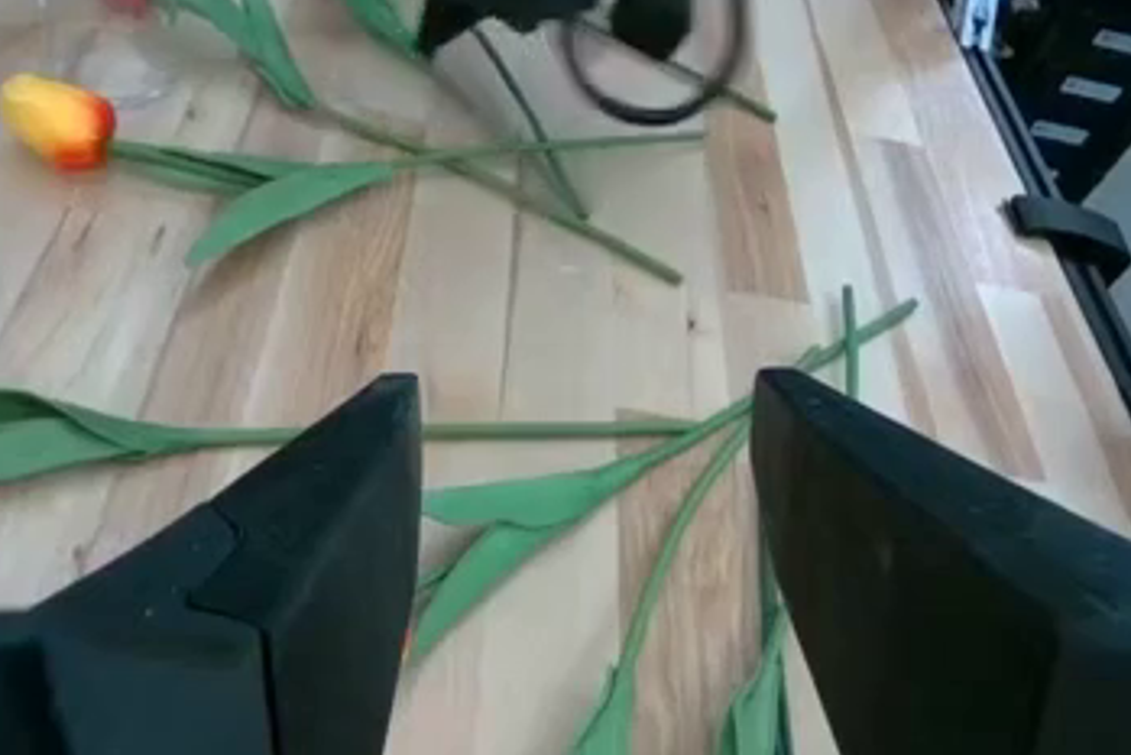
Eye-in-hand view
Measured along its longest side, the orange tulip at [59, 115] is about 4.6 cm.
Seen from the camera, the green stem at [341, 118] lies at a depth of 47.6 cm.
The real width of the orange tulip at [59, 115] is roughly 3.1 cm.
